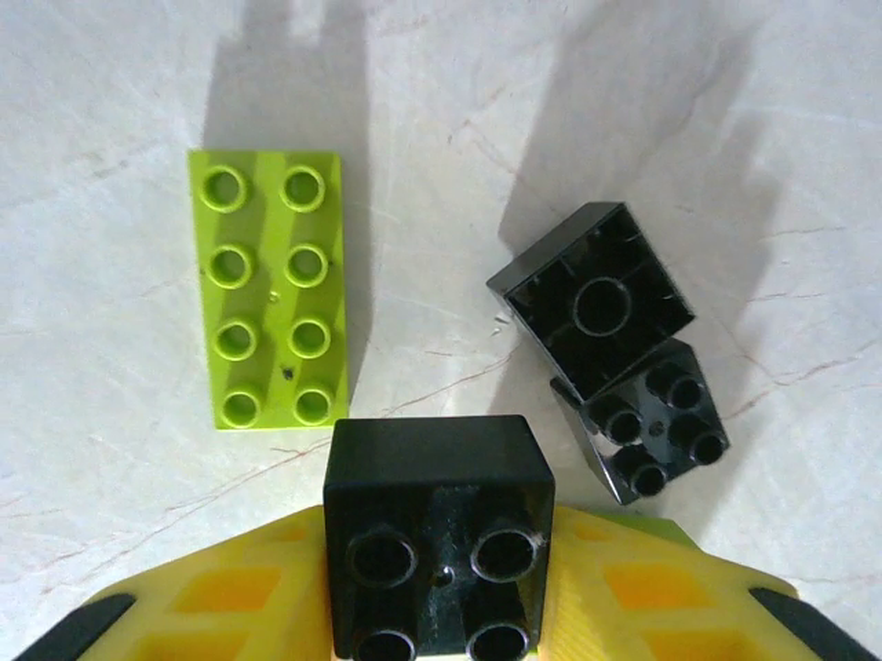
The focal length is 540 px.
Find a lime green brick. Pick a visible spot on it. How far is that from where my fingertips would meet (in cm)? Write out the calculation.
Where the fingertips would meet: at (437, 536), depth ≈ 9.3 cm
Lime green brick: at (268, 207), depth ≈ 11.5 cm
Ahead = object depth - fingertip depth = 11.5 - 9.3 = 2.2 cm
Right of the fingertips ≈ -3.6 cm
Down from the fingertips ≈ -6.2 cm
Distance = √(ahead² + right² + down²) = √(2.2² + (-3.6)² + (-6.2)²) = 7.5 cm
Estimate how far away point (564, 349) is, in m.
0.119
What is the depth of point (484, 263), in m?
0.134
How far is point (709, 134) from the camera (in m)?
0.134
